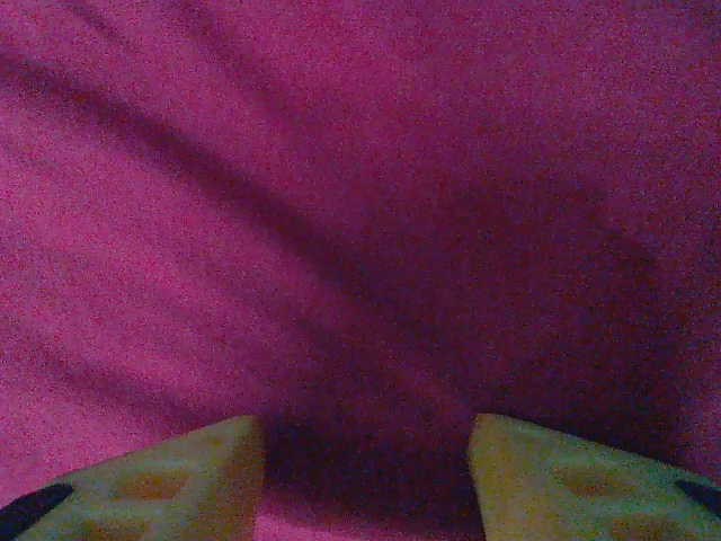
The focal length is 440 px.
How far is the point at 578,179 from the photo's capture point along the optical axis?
79mm

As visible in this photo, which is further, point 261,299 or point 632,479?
point 261,299

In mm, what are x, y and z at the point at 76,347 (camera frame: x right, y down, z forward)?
(-62, 16, 95)

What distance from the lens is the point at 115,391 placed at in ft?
0.31

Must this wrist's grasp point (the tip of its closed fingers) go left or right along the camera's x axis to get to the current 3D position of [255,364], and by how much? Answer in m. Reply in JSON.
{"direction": "left", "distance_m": 0.024}

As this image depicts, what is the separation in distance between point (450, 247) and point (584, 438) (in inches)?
1.75

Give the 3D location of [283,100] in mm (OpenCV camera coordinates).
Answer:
(-15, -33, 82)

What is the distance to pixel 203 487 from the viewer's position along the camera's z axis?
6.4 centimetres

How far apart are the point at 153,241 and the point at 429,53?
0.07m

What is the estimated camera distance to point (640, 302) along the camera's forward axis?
0.258 ft

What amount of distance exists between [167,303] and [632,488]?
89mm

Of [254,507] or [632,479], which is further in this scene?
[254,507]

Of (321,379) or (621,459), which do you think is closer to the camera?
(621,459)

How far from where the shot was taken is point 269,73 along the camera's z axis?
3.22 inches

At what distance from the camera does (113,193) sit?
9.3 centimetres

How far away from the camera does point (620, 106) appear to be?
75 millimetres

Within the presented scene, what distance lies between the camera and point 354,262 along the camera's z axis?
88 mm

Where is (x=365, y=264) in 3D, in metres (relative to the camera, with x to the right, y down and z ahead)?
(0.001, -0.002, 0.088)

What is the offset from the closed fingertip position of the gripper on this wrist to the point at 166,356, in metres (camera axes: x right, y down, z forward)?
(-0.043, -0.017, 0.000)

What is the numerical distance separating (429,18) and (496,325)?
2.27 inches

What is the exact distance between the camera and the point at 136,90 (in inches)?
3.51

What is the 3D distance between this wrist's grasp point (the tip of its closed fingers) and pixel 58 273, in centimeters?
7.6

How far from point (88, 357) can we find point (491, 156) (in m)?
0.09
